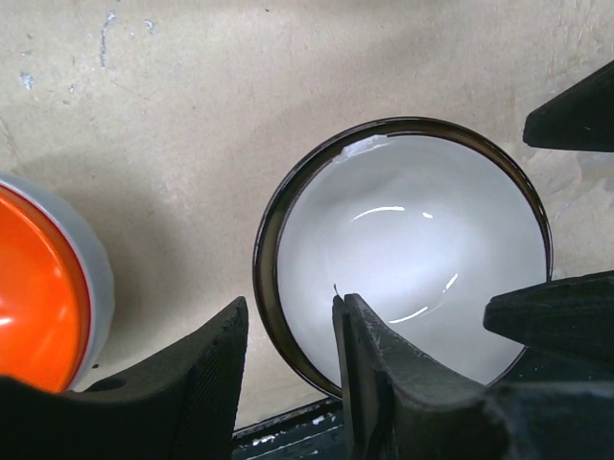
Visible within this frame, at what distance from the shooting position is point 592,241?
0.243 metres

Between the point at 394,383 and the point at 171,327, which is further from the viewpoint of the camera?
the point at 171,327

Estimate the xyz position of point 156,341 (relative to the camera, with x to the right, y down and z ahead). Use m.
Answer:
(-0.087, 0.065, 0.240)

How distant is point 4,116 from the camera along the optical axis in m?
0.221

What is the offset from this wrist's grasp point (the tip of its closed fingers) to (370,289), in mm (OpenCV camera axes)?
(36, 5, 64)

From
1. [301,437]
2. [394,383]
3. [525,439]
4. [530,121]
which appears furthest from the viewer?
[301,437]

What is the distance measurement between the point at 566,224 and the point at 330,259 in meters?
0.148

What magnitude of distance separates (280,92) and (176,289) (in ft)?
0.410

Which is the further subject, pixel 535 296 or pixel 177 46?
pixel 177 46

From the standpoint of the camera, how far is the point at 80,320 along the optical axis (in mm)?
164

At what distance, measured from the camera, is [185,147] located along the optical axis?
0.227 meters

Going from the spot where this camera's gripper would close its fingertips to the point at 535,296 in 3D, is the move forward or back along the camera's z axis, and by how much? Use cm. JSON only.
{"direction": "back", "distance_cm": 4.8}

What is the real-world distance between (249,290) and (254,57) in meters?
0.129

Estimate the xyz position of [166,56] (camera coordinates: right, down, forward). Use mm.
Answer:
(-74, -92, 221)

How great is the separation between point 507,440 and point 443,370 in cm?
4.9

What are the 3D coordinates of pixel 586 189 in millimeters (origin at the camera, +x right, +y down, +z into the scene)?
(167, -24, 239)

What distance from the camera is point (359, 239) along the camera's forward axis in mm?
211

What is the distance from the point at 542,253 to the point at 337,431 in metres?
0.160

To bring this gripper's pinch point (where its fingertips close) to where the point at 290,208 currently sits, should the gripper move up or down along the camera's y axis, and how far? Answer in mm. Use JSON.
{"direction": "up", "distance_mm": 35}

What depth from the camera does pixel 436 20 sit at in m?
0.223

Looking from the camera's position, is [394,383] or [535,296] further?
[535,296]

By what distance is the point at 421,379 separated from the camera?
7.3 centimetres

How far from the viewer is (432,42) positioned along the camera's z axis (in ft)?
0.738

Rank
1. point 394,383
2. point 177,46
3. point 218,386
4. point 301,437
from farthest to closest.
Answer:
1. point 301,437
2. point 177,46
3. point 218,386
4. point 394,383

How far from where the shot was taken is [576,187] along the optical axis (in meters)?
0.238

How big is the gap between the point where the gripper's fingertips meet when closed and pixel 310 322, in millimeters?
27
